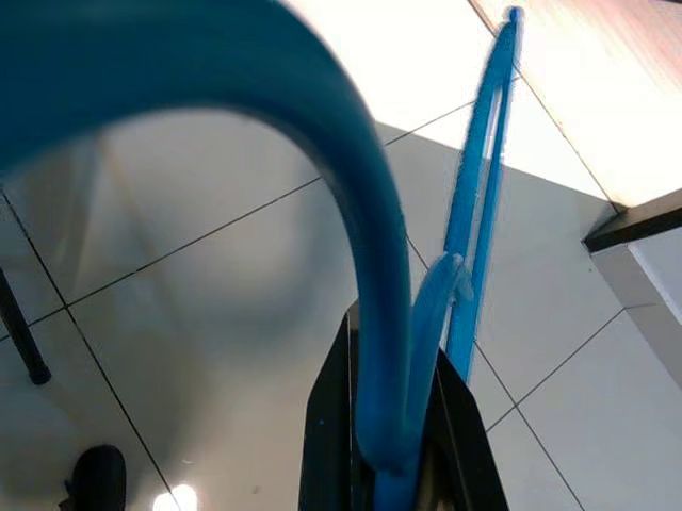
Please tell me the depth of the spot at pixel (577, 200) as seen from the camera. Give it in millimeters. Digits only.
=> 919
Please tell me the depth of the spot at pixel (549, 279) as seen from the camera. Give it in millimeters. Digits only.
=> 862
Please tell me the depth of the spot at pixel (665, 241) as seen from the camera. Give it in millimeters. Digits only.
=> 801
